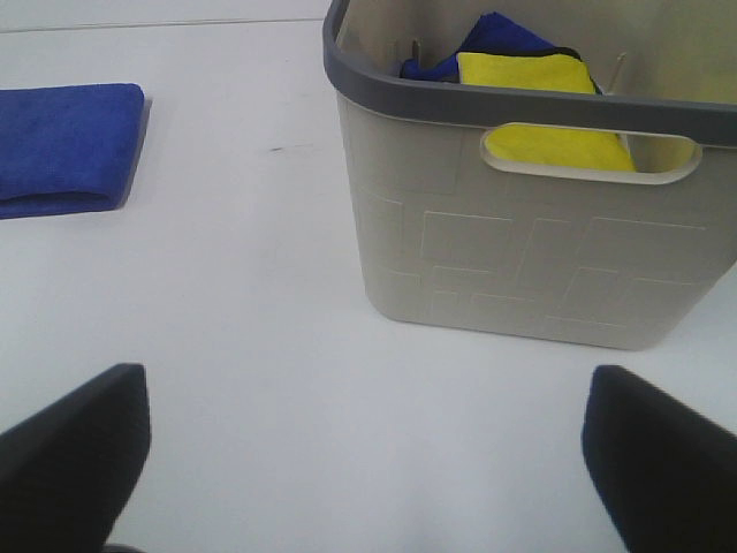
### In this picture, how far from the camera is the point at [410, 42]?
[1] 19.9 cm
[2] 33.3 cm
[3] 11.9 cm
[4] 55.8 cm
4

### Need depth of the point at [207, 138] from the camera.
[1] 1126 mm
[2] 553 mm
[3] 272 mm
2

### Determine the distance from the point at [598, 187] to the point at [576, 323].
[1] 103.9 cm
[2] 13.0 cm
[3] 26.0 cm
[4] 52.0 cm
2

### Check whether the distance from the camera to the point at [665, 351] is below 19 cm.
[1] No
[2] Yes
1

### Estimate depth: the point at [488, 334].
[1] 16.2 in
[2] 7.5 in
1

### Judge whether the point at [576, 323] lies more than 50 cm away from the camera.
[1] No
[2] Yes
1

